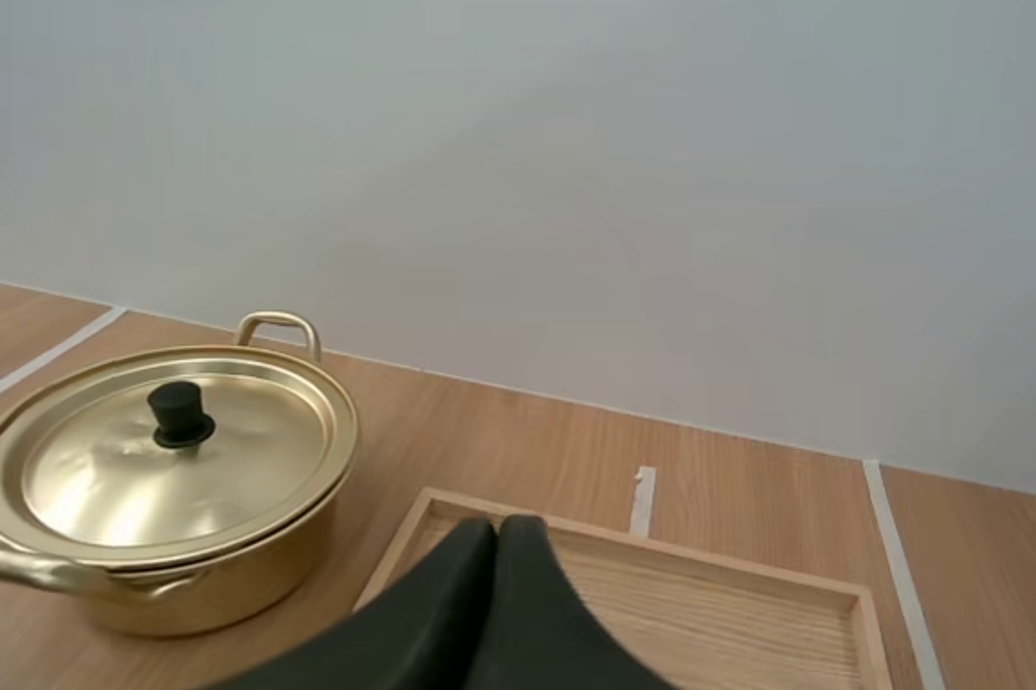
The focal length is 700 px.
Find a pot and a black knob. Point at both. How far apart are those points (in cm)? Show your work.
Pot: pixel (173, 476), depth ≈ 32.2 cm
Black knob: pixel (177, 406), depth ≈ 32.7 cm
Offset across the image ≈ 3.2 cm
Depth offset = 32.7 - 32.2 = 0.5 cm
Distance = √(offset across the image² + depth offset²) = √(3.2² + 0.5²) = 3.2 cm
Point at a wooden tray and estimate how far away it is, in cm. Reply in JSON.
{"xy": [779, 647], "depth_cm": 36.0}
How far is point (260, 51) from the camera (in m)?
0.444
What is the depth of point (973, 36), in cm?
37.2
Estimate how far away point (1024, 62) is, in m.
0.373
